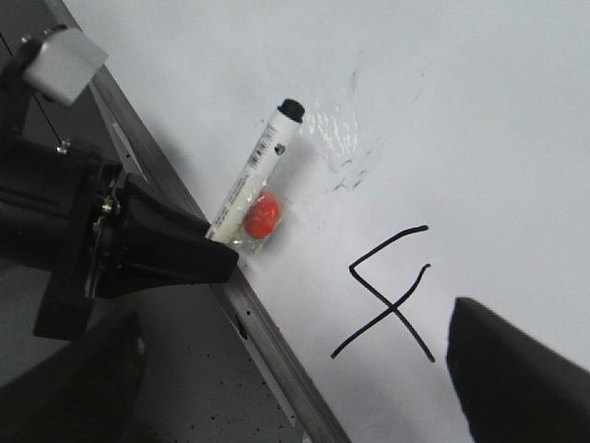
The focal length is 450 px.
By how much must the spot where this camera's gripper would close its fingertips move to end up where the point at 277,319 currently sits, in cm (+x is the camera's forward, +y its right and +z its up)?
(17.4, -1.4, -3.8)

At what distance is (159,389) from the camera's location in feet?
3.885

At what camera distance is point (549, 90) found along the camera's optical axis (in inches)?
8.44

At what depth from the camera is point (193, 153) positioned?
354 mm

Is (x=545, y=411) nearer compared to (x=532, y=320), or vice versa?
(x=545, y=411)

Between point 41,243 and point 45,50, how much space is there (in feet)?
0.282

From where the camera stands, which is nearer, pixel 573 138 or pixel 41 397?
pixel 41 397

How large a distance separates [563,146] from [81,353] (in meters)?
0.212

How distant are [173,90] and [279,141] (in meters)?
0.166

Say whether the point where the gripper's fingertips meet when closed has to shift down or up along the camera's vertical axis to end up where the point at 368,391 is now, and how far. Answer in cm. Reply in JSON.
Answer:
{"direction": "down", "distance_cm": 6.8}

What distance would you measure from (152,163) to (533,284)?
11.36 inches

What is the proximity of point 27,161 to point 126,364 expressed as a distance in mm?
151

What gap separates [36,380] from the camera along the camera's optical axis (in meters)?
0.077

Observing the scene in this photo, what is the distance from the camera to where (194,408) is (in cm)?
112.4

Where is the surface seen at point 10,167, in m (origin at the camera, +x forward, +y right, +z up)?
(0.205, -0.130, 0.020)

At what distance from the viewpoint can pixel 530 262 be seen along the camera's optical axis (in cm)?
21.3

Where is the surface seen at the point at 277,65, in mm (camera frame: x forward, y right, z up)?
(314, -15, 102)

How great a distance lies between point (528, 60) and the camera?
0.724 ft

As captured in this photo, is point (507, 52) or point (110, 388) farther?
point (507, 52)

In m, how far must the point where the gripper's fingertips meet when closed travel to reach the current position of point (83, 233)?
0.134

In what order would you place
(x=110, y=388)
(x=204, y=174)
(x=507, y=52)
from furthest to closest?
1. (x=204, y=174)
2. (x=507, y=52)
3. (x=110, y=388)

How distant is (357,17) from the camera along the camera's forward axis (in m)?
0.279

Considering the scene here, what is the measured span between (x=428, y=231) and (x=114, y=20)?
1.196 feet

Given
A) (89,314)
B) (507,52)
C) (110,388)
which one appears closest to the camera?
(110,388)

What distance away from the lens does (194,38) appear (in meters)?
0.366

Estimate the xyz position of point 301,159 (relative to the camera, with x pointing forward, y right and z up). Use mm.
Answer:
(294, 2, 34)

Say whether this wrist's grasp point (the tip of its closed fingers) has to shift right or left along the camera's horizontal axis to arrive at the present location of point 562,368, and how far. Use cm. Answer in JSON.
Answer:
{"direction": "right", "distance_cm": 4.5}
